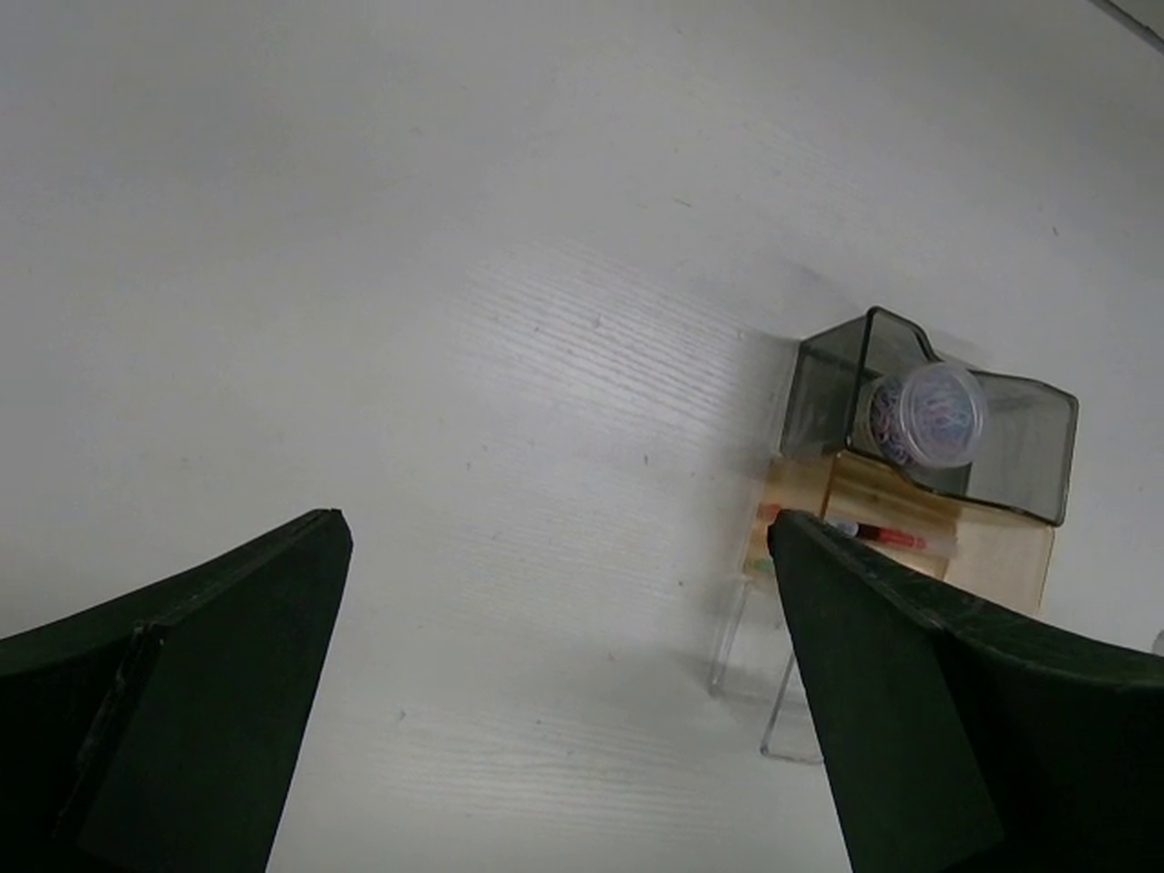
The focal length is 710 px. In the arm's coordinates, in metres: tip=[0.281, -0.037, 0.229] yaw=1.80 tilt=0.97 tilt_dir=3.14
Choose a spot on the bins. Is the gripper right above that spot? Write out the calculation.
Bins: pixel (910, 528)
Where the gripper would land: (435, 498)
Offset right in the picture ≈ 0.296 m
Offset up in the picture ≈ -0.023 m
Picture right, in the arm's axes = (cos(yaw), sin(yaw)) = (cos(1.80), sin(1.80)) = (-0.227, 0.974)
Picture up, in the arm's axes = (-sin(yaw), cos(yaw)) = (-0.974, -0.227)
Move = offset right * picture right + offset up * picture up = 0.296 * (-0.227, 0.974) + (-0.023) * (-0.974, -0.227) = (-0.045, 0.294) m
Target = tip + move = (0.281, -0.037) + (-0.045, 0.294) = (0.236, 0.257) m
Length of the move = sqrt((-0.045)^2 + 0.294^2) = 0.297 m
Lined up (within 0.02 m)? 0.297 >= 0.02, so no
